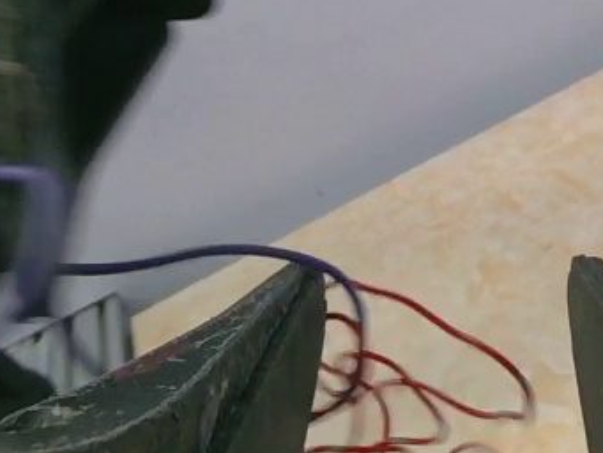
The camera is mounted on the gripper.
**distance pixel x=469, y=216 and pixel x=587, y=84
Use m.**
0.226 m

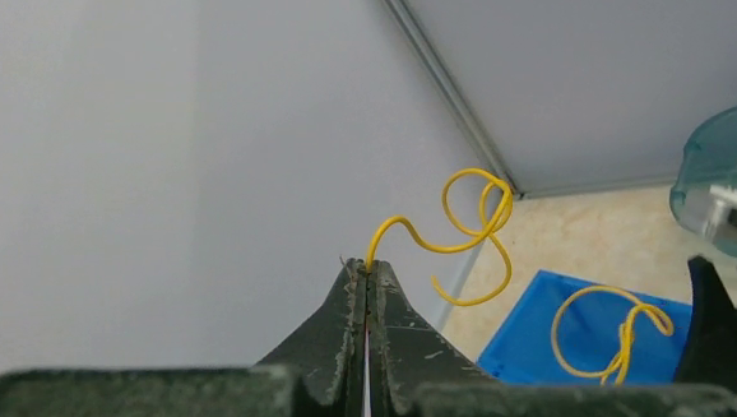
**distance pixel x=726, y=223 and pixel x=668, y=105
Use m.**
0.616 m

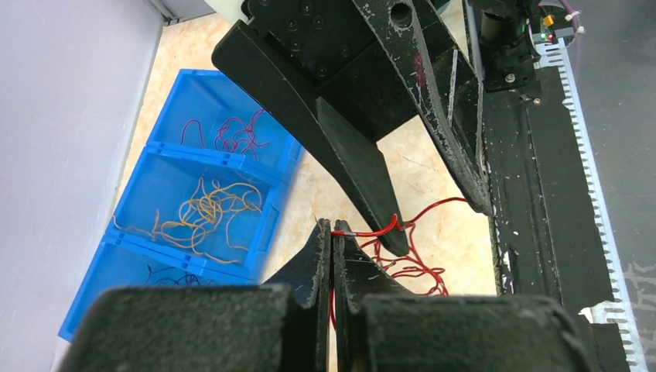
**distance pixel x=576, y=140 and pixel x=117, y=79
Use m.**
0.892 m

